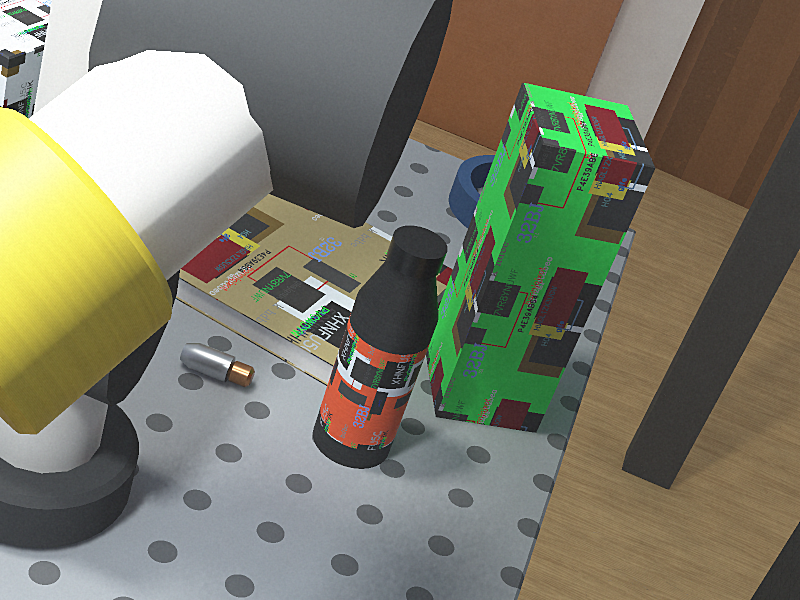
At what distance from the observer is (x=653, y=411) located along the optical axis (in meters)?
2.25

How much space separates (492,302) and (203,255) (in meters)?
0.20

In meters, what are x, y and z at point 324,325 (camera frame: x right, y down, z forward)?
(-0.047, 0.016, 0.858)

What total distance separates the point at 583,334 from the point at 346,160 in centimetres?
62.0

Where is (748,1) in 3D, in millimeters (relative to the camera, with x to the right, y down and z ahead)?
(770, -660, 3033)

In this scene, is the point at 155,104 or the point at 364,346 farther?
the point at 364,346

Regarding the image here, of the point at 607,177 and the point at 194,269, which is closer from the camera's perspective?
the point at 607,177

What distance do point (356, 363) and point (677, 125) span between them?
2.61 meters

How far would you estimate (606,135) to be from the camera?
76.0cm

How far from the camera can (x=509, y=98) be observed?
3.06 meters

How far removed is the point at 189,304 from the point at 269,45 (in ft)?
1.71

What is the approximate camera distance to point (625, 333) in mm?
2677

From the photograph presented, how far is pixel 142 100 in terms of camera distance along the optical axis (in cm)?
35.4

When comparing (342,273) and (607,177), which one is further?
(342,273)

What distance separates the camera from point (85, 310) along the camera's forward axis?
34.0cm

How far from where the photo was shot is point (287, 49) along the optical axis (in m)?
0.36

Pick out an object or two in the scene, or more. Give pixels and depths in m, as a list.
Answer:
- bottle (382, 352): 0.737 m

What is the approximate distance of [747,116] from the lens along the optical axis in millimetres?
3154
